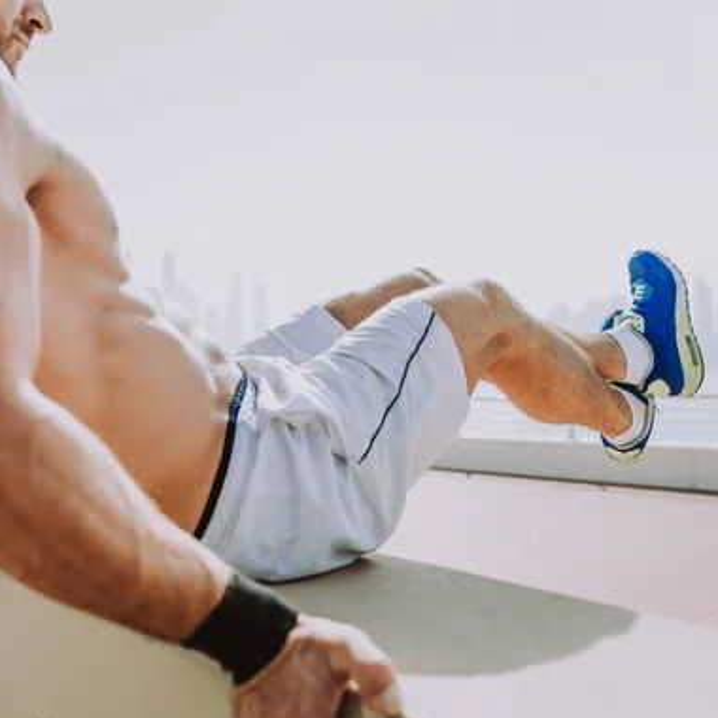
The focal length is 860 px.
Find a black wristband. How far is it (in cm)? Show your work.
Pixel: (244, 630)
Endpoints: (212, 658), (278, 598)
Size in the image = √((278 − 212)² + (658 − 598)²) = 89 px
Physical size ≈ 7.0 cm
Distance = focal length × physical size / size in the image = 860 × 7.0 / 89 = 67.6 cm
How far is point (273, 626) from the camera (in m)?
0.670
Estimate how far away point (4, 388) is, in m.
0.709
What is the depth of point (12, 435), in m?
0.683
